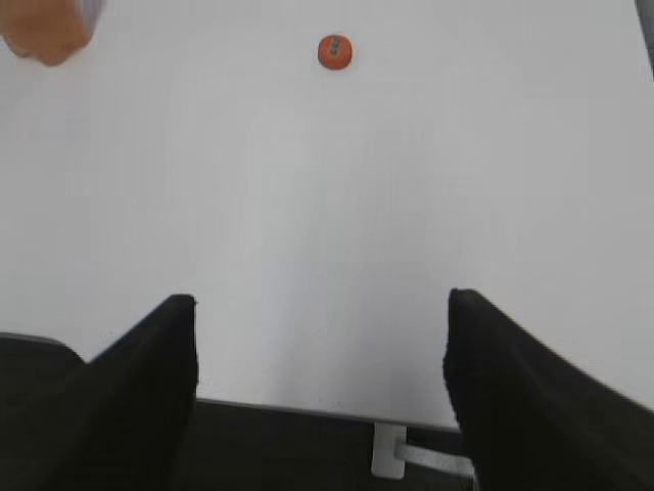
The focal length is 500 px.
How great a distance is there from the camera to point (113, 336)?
315 mm

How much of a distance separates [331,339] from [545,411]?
25.7cm

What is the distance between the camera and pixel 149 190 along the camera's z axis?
0.368 m

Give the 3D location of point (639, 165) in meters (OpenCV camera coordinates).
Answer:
(0.253, -0.050, 0.412)

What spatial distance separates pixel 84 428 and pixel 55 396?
1.2 centimetres

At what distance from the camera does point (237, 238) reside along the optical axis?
354 mm

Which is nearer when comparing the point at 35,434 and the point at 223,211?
the point at 35,434

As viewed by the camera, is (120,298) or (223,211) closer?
(120,298)

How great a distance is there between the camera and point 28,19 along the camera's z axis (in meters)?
0.373

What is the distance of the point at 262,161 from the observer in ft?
1.273

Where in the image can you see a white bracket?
[390,450]

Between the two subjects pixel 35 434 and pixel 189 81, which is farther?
pixel 189 81

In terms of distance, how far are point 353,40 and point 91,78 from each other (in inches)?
8.92

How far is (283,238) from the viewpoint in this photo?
14.05 inches

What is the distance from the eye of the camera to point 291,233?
0.360 meters

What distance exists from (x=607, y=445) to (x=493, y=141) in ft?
1.238

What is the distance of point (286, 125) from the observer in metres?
0.407

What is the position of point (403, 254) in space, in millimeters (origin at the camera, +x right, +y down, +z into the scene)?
(53, 20, 358)
